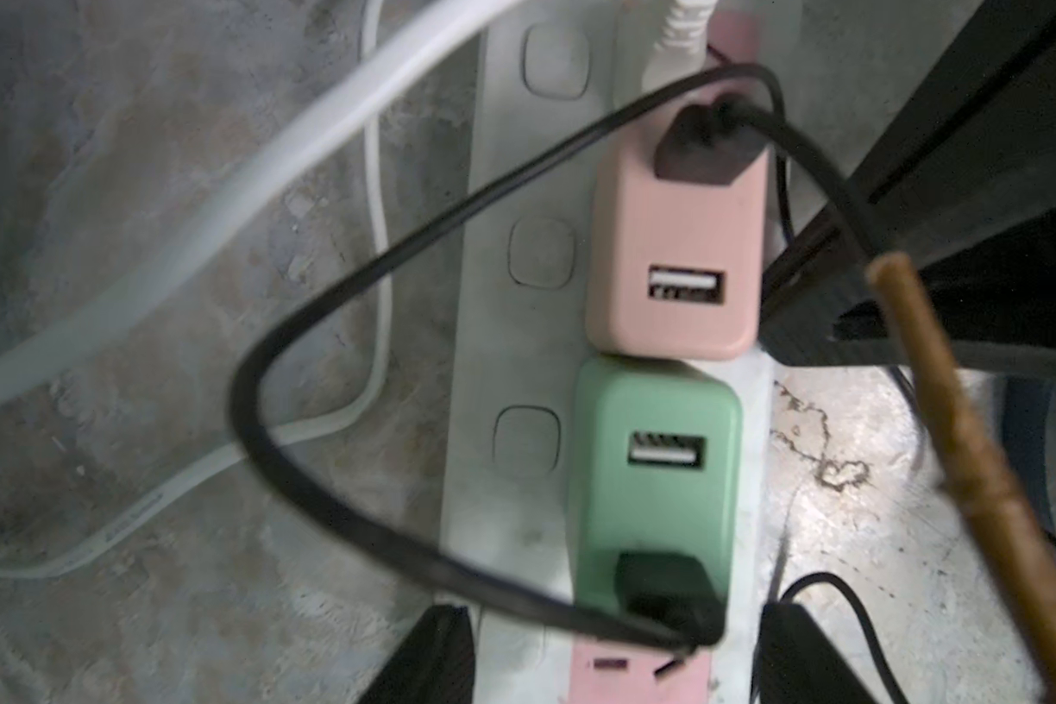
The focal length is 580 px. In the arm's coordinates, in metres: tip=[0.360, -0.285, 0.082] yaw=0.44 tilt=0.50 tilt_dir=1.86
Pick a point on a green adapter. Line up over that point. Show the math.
Green adapter: at (658, 467)
Where the gripper would land: (616, 629)
Error right in the picture ~ 0.007 m
Error up in the picture ~ 0.026 m
Picture right, in the arm's axes = (cos(yaw), sin(yaw)) = (cos(0.44), sin(0.44)) = (0.905, 0.426)
Picture up, in the arm's axes = (-sin(yaw), cos(yaw)) = (-0.426, 0.905)
Move = error right * picture right + error up * picture up = 0.007 * (0.905, 0.426) + 0.026 * (-0.426, 0.905) = (-0.005, 0.027) m
New position = tip + move = (0.360, -0.285) + (-0.005, 0.027) = (0.355, -0.258) m
Distance to move = sqrt((-0.005)**2 + 0.027**2) = 0.027 m
Lined up before moving (within 0.02 m)? 0.027 >= 0.02, so no
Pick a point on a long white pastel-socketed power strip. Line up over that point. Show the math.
Long white pastel-socketed power strip: at (490, 313)
Where the gripper would land: (616, 629)
Error right in the picture ~ -0.025 m
Error up in the picture ~ 0.050 m
Picture right, in the arm's axes = (cos(yaw), sin(yaw)) = (cos(0.44), sin(0.44)) = (0.905, 0.426)
Picture up, in the arm's axes = (-sin(yaw), cos(yaw)) = (-0.426, 0.905)
Move = error right * picture right + error up * picture up = -0.025 * (0.905, 0.426) + 0.050 * (-0.426, 0.905) = (-0.044, 0.035) m
New position = tip + move = (0.360, -0.285) + (-0.044, 0.035) = (0.316, -0.250) m
Distance to move = sqrt((-0.044)**2 + 0.035**2) = 0.056 m
Lined up before moving (within 0.02 m)? 0.056 >= 0.02, so no
